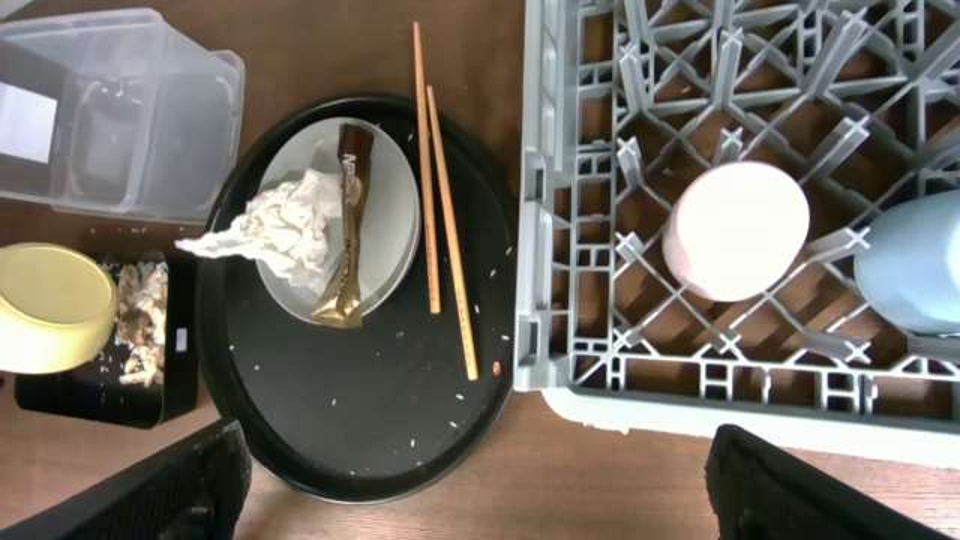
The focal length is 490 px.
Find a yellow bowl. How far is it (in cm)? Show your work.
Location: (57, 291)
Opposite edges: (59, 246), (59, 371)
Size in pixels = 371 - 246 = 125 px
Physical size ≈ 10.6 cm
Distance = focal length × physical size / size in pixels = 490 × 10.6 / 125 = 41.6 cm
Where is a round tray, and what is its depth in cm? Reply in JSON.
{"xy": [362, 411], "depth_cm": 43.4}
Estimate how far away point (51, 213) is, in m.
0.649
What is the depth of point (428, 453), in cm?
40.5
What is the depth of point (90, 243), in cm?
61.1
